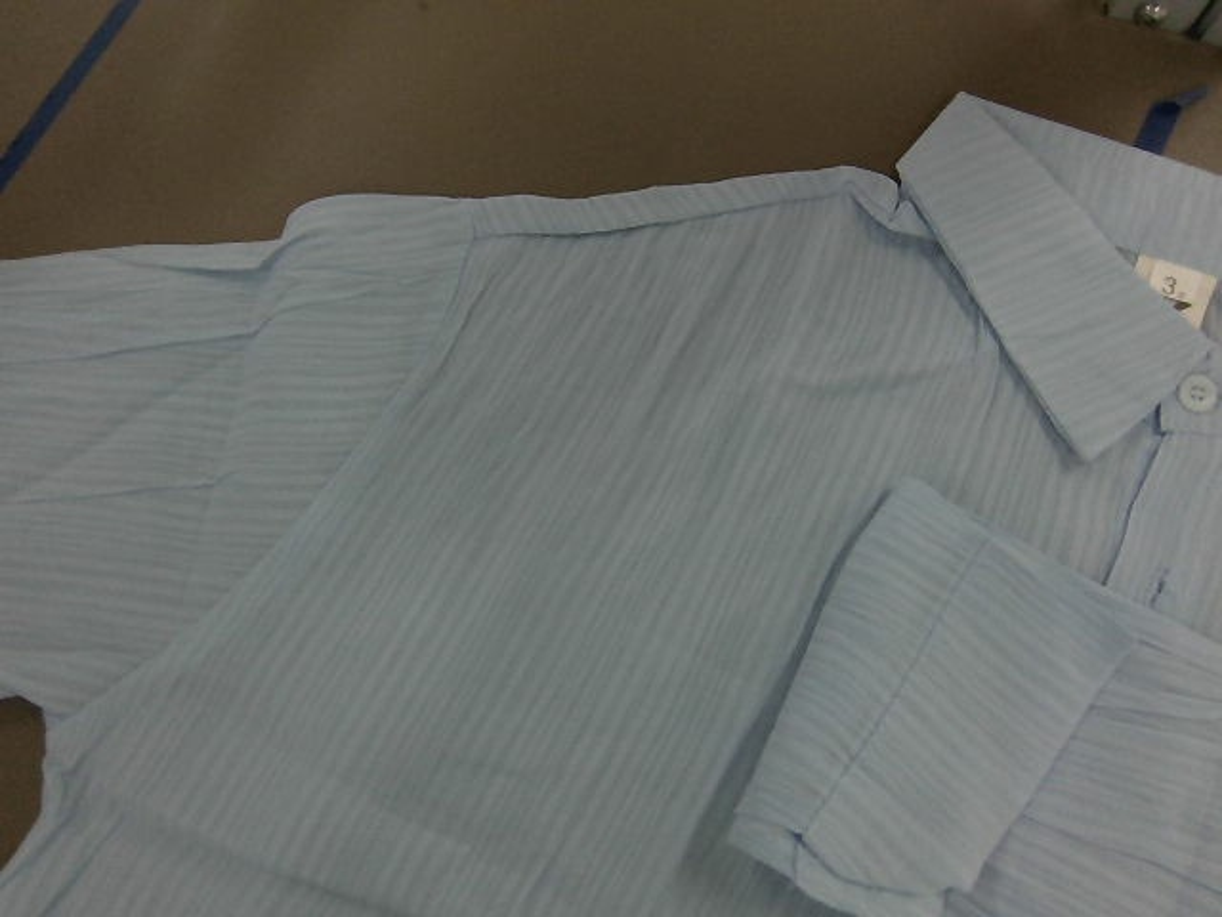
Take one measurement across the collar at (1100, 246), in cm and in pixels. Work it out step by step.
True size ≈ 11.2 cm
Edge pixels: (1011, 109), (1184, 375)
Apparent size = √((1184 − 1011)² + (375 − 109)²) = 317 px
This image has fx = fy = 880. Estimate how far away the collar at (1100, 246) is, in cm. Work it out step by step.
Distance = focal length × true size / apparent size = 880 × 11.2 / 317 = 31.1 cm
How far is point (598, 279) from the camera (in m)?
0.313
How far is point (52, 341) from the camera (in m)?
0.322
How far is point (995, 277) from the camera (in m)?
0.296
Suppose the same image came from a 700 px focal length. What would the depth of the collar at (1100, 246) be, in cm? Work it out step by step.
Distance = focal length × true size / apparent size = 700 × 11.2 / 317 = 24.7 cm
